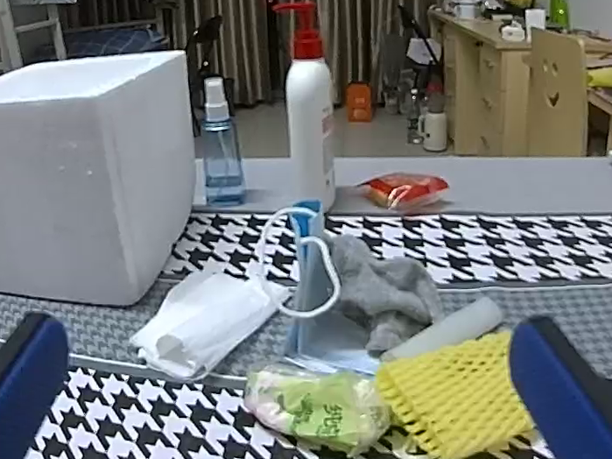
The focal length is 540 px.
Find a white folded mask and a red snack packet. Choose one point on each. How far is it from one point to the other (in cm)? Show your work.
White folded mask: at (202, 312), depth ≈ 34.8 cm
Red snack packet: at (404, 189), depth ≈ 50.5 cm
Gap across the image ≈ 18.4 cm
Depth gap = 50.5 - 34.8 = 15.7 cm
Total distance = √(gap across the image² + depth gap²) = √(18.4² + 15.7²) = 24.2 cm
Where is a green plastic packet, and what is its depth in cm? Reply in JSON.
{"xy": [316, 399], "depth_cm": 25.1}
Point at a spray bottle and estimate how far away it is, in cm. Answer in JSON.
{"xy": [221, 147], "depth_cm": 53.3}
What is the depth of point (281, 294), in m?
0.382
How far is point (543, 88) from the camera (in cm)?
125.0
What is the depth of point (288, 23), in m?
3.888
